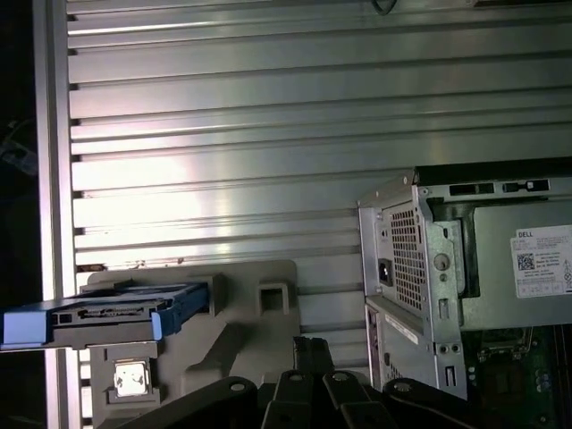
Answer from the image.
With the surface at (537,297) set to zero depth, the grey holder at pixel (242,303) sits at 15.0 centimeters.
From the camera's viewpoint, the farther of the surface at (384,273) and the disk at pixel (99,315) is the surface at (384,273).
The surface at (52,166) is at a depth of 38.1 centimeters.
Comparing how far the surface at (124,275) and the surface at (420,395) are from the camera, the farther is the surface at (124,275).
